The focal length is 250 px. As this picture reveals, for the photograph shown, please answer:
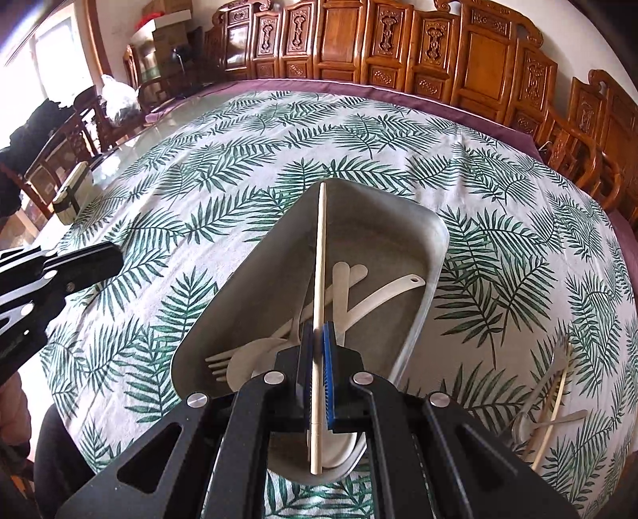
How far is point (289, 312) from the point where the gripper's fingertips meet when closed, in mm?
72

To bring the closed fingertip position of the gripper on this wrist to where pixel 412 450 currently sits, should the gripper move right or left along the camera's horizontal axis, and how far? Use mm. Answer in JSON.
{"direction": "right", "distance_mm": 23}

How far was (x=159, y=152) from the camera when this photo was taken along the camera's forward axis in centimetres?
40.5

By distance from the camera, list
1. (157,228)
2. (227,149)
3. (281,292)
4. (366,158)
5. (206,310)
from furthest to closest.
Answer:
1. (227,149)
2. (366,158)
3. (157,228)
4. (281,292)
5. (206,310)

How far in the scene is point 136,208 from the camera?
0.293 meters

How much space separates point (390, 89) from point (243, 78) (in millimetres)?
934

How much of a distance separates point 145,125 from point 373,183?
5.353ft

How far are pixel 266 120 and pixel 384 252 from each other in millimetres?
388

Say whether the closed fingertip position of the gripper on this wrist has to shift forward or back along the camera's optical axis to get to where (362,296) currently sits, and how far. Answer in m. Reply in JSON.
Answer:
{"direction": "forward", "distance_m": 0.072}

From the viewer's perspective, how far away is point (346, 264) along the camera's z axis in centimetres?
20.4

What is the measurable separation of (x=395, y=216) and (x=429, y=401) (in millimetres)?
166

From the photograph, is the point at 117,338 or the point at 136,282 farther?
the point at 136,282

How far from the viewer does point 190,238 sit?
9.95 inches

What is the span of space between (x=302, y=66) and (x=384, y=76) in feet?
1.501

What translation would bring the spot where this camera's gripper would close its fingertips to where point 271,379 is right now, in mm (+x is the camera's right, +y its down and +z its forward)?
(-17, 1, -52)

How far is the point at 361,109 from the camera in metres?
0.435

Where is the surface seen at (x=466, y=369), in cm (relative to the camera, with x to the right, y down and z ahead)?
(12.0, 8.0, 16.0)

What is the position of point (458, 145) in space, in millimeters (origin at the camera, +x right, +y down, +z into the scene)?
(252, -221, 346)

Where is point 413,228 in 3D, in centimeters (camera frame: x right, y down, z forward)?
(8.3, -3.5, 19.9)

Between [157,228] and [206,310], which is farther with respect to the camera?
[157,228]

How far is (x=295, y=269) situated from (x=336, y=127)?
0.989ft

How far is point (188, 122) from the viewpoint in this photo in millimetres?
490

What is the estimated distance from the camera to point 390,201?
0.643 feet

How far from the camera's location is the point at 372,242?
0.749ft

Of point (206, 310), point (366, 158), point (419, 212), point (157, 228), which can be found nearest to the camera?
point (206, 310)

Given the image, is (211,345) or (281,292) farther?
(281,292)

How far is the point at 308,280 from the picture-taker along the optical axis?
213mm
